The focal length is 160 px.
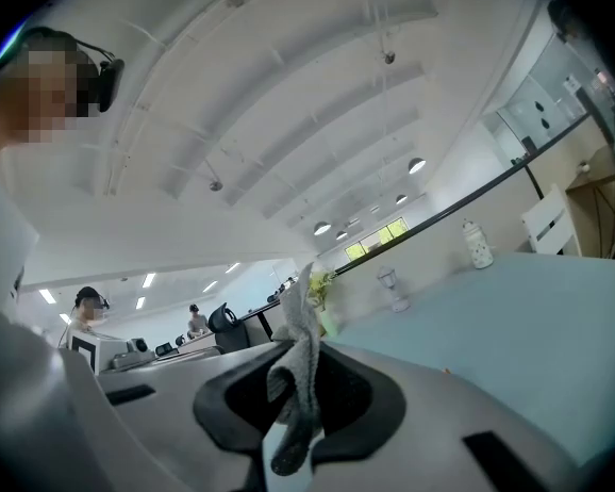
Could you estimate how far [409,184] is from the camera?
17.439ft

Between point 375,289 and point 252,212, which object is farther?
point 252,212

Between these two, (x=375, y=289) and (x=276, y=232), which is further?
(x=276, y=232)

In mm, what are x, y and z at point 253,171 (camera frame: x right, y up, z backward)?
(-1142, 1603, -3232)

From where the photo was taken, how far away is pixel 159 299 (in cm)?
384.8

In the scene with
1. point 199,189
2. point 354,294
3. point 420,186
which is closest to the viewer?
point 354,294

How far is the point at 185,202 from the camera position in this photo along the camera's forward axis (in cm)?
271.6

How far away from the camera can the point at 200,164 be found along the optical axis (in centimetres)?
224.0

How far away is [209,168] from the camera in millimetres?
2400

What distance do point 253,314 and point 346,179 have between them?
492.1 cm

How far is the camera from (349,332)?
60.7 cm

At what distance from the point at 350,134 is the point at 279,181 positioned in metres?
2.061

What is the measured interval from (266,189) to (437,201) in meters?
5.500

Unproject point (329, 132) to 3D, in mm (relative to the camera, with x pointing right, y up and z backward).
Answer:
(476, 2483, -3153)

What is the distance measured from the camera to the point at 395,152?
441.0 centimetres

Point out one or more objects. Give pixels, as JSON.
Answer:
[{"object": "grey cloth", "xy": [297, 374]}]

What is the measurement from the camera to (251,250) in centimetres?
376.9

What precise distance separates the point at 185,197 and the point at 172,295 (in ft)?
12.205
